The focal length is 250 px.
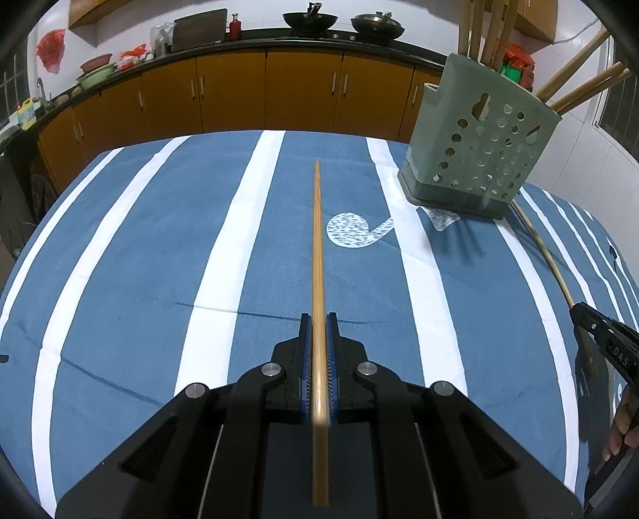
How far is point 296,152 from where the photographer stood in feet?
0.84

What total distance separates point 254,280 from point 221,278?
0.02 m

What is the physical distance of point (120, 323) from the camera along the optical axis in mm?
117

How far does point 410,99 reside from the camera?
1.09 m

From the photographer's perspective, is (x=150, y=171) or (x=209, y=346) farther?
(x=150, y=171)

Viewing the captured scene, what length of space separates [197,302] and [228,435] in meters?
0.10

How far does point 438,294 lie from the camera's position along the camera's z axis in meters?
0.15

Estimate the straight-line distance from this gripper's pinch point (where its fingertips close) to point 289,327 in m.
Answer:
0.02

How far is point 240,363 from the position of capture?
116 millimetres

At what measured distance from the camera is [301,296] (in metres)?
0.15

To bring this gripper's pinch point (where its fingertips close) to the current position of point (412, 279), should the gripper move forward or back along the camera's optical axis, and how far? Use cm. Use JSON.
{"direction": "forward", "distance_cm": 3.1}

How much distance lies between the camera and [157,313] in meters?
0.13

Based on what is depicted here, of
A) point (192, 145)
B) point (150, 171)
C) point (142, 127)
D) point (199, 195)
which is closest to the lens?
point (199, 195)

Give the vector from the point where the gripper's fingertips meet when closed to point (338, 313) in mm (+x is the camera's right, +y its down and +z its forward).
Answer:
(12, -3, 11)

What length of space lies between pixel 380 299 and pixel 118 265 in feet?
0.64

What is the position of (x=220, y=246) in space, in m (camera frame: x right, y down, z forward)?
(-0.069, -0.009, 0.164)

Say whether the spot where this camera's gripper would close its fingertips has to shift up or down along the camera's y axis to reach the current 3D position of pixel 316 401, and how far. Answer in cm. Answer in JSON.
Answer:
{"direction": "down", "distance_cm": 1.8}

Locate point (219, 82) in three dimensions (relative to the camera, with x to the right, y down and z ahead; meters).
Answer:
(-0.532, -0.950, 0.994)

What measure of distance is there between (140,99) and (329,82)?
1.14 metres

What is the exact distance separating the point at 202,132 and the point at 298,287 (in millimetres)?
1492

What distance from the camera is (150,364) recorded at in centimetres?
10.6

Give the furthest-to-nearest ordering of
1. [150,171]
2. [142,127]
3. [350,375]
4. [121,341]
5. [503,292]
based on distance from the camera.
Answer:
[142,127], [150,171], [503,292], [121,341], [350,375]

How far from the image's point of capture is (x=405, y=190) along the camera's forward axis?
22.8 cm

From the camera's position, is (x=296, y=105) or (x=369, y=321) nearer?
(x=369, y=321)

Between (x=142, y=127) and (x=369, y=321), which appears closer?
(x=369, y=321)

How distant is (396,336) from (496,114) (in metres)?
0.19

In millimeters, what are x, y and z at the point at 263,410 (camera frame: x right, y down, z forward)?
(-16, 43, 59)
